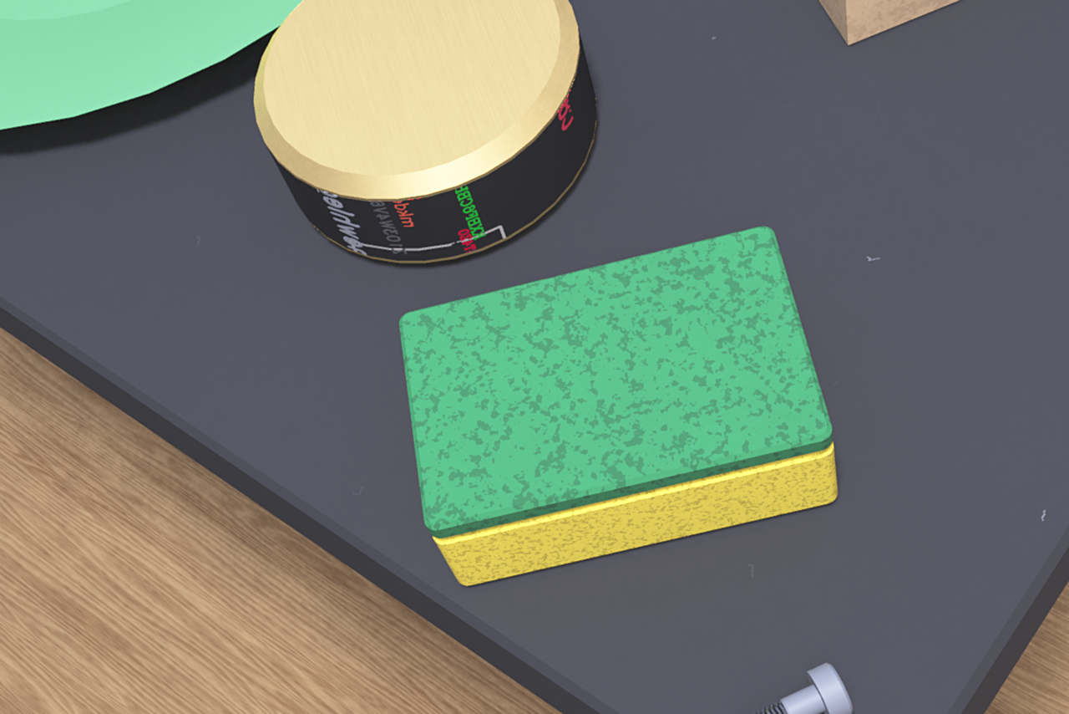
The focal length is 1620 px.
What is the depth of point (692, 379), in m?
0.345
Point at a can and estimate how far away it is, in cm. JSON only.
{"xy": [426, 119], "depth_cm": 39.4}
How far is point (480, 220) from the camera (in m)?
0.400
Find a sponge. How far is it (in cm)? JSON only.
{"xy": [615, 408], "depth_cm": 34.5}
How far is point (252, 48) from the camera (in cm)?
46.9
